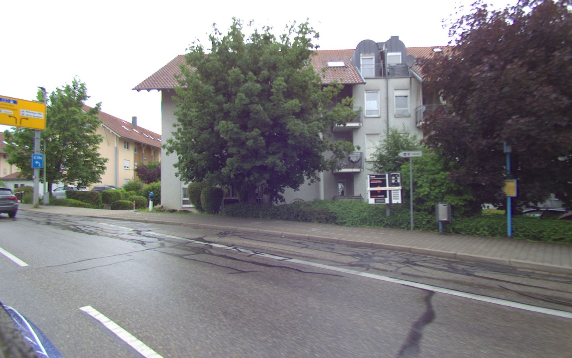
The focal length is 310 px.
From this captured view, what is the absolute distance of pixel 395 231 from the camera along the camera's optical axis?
10.2 meters

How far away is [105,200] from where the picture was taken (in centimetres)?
3014

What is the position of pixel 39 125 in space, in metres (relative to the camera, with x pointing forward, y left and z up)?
(20.95, 16.73, 3.52)

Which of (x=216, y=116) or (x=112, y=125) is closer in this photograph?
(x=216, y=116)

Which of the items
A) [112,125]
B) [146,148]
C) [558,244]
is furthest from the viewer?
[146,148]

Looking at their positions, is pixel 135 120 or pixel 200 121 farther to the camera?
pixel 135 120

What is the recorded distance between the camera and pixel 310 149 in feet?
42.6

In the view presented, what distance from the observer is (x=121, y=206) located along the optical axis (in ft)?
98.6

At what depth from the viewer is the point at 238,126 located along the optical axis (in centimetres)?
1180

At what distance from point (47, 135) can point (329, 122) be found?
72.8ft

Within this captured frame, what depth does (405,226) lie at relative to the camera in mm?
10660

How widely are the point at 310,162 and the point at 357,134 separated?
7.36 m

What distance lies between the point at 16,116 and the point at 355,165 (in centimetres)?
2204

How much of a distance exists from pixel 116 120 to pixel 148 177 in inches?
771

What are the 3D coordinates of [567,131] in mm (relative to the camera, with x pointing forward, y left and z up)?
(8072, -7169, 1162)

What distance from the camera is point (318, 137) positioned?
13.4m

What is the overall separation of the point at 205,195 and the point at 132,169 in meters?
36.6

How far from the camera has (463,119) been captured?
8.97m

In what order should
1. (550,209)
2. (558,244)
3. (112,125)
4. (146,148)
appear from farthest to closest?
(146,148)
(112,125)
(550,209)
(558,244)

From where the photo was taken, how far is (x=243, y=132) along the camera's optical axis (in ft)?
39.6

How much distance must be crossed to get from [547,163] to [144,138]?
55.5 m

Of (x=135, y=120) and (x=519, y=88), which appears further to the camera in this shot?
(x=135, y=120)

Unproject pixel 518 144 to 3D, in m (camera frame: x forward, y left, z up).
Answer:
(8.19, -6.01, 0.88)
